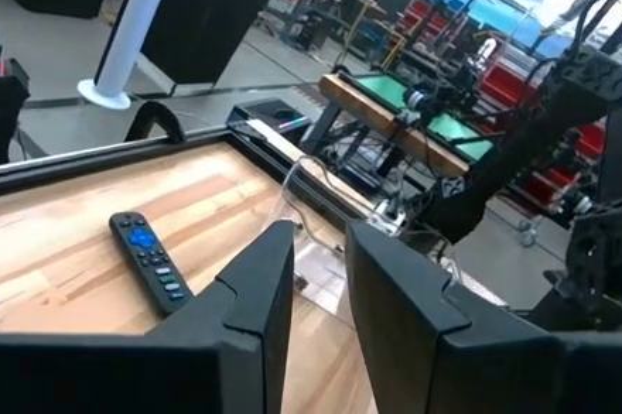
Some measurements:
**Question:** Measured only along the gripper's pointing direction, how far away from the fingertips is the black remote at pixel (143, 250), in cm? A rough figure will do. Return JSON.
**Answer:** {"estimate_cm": 31}

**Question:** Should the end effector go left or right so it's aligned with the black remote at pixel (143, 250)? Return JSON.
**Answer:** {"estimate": "left"}

